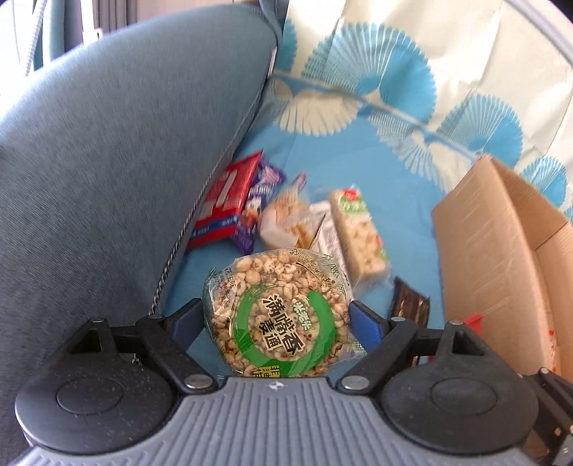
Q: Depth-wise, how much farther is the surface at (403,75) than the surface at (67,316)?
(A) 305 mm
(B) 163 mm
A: A
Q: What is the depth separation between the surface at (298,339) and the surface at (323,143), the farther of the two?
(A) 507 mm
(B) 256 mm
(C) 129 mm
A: B
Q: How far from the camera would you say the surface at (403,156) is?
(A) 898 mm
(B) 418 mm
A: B
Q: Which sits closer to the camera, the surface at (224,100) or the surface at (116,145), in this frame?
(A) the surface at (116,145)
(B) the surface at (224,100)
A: A
